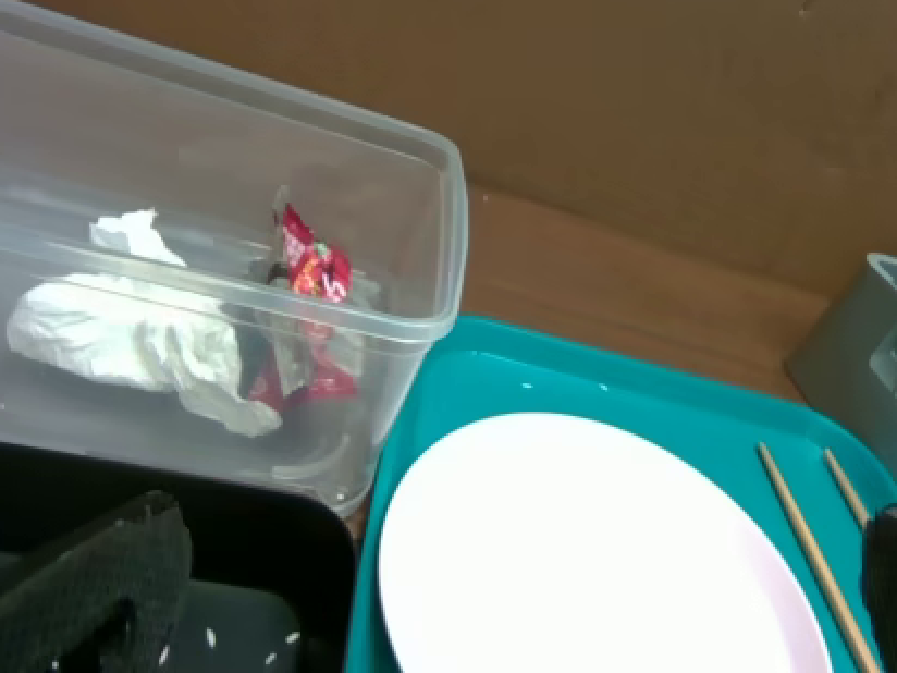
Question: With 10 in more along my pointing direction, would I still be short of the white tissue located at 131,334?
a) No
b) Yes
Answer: a

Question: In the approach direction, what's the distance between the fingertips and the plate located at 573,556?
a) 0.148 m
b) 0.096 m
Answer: a

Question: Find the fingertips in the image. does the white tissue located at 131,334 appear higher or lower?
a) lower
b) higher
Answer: b

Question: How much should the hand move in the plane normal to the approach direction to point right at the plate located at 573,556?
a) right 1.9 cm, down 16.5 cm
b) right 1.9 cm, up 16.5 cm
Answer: a

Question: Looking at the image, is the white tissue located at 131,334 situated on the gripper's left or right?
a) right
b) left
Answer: b

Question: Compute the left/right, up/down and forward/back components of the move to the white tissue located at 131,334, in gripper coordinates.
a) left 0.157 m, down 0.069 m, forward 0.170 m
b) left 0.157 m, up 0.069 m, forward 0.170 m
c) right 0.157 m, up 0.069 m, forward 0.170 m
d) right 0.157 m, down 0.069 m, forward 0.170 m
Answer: a

